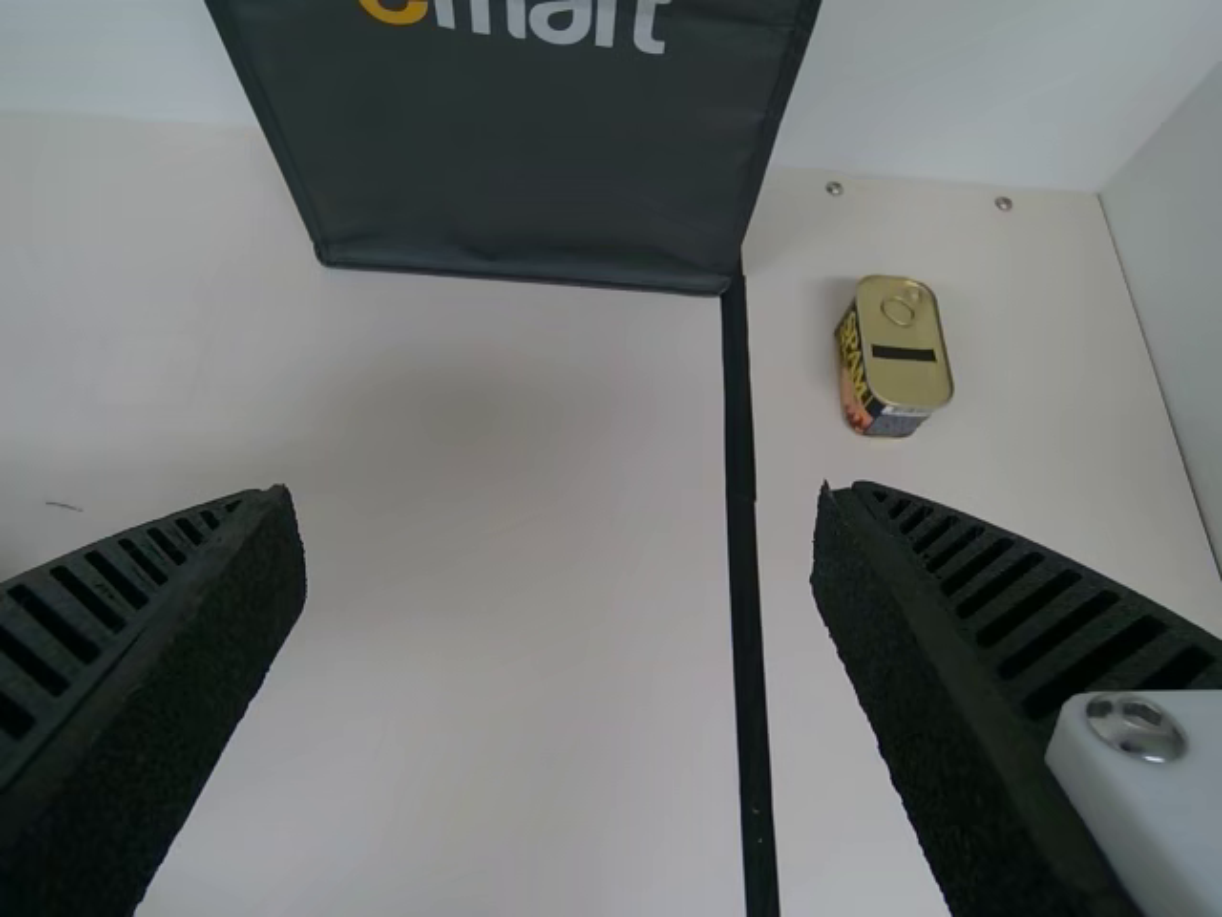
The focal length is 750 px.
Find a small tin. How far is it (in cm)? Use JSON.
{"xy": [898, 381], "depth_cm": 46.3}
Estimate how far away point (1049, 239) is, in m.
0.59
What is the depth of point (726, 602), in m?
0.44
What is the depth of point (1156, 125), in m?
0.55
